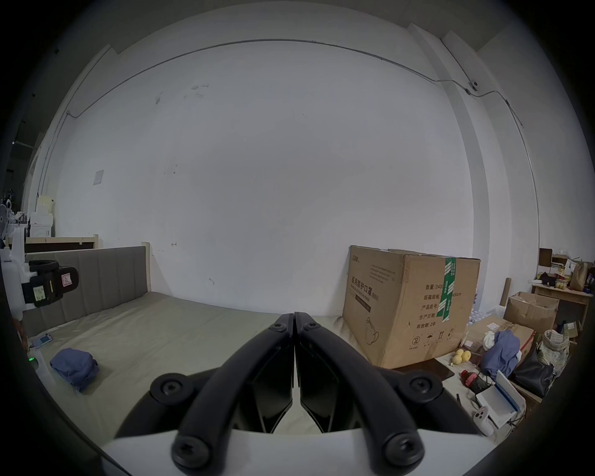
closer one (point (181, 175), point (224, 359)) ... point (224, 359)
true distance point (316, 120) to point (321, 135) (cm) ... 14.4
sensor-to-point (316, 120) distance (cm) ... 112.2
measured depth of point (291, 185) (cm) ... 112.7
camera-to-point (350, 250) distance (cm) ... 114.5
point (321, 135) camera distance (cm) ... 112.4
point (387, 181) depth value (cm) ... 113.6
